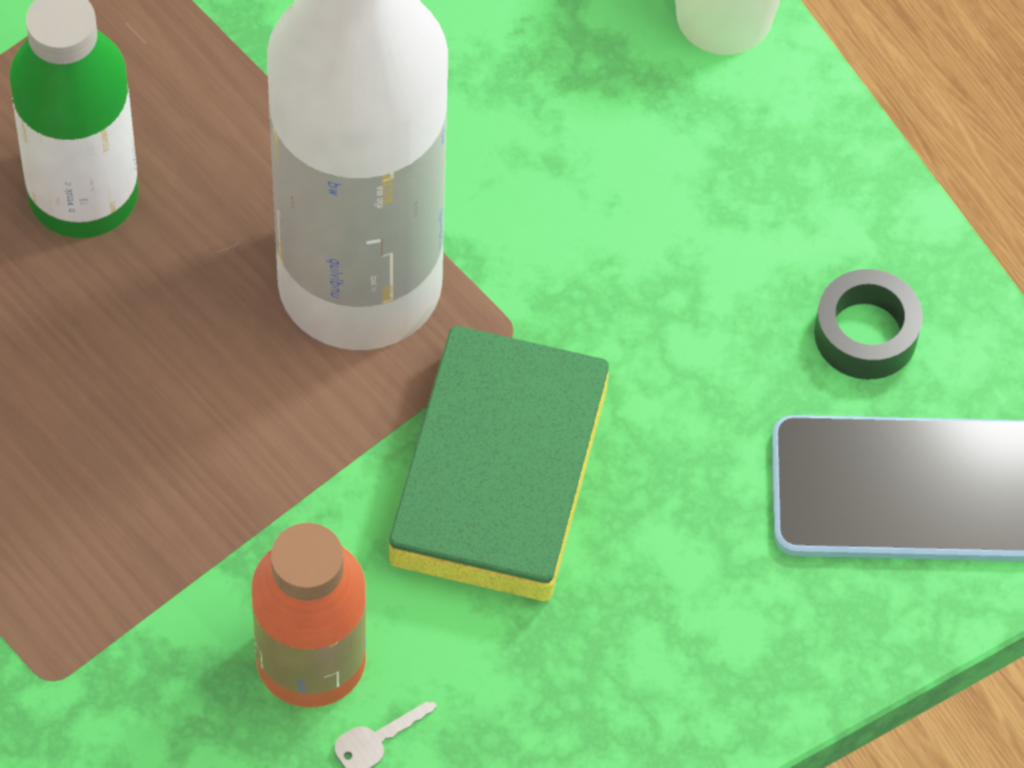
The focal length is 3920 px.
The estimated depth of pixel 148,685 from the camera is 1.71m.
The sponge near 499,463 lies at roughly 1.74m from the camera.
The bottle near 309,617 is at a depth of 1.64m.
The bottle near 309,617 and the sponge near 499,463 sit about 0.14m from each other.
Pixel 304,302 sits 1.77m from the camera.
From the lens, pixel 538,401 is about 1.76m away.
